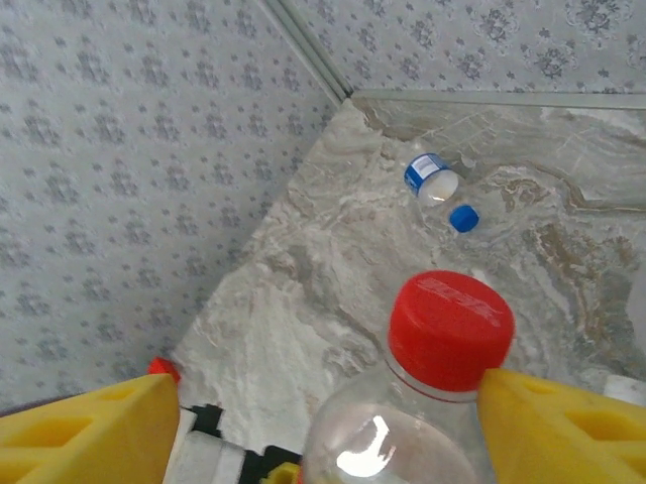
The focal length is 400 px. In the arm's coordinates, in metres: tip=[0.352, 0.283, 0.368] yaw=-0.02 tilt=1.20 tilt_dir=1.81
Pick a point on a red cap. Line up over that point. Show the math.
Red cap: pixel (451, 327)
Spot straight below the gripper: (368, 410)
Error right in the image ≈ 0.031 m
Error up in the image ≈ 0.010 m
Image right, in the arm's axes = (cos(yaw), sin(yaw)) = (cos(-0.02), sin(-0.02)) = (1.000, -0.020)
Image up, in the arm's axes = (-sin(yaw), cos(yaw)) = (0.020, 1.000)
Move = error right * image right + error up * image up = 0.031 * (1.000, -0.020) + 0.010 * (0.020, 1.000) = (0.031, 0.009) m
New position = tip + move = (0.352, 0.283) + (0.031, 0.009) = (0.383, 0.292) m
Length of the move = sqrt(0.031^2 + 0.009^2) = 0.032 m
Lined up already (within 0.02 m)? 0.032 >= 0.02, so no
